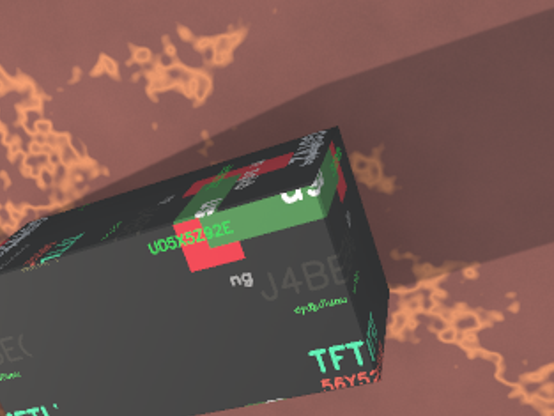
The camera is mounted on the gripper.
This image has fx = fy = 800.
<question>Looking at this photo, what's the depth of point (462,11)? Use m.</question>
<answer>About 0.263 m</answer>
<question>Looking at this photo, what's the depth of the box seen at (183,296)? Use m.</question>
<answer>About 0.237 m</answer>
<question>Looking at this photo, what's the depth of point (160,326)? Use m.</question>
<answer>About 0.241 m</answer>
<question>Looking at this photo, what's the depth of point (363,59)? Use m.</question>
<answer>About 0.273 m</answer>
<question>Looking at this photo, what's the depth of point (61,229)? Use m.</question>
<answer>About 0.276 m</answer>
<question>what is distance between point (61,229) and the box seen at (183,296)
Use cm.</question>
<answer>About 6.5 cm</answer>
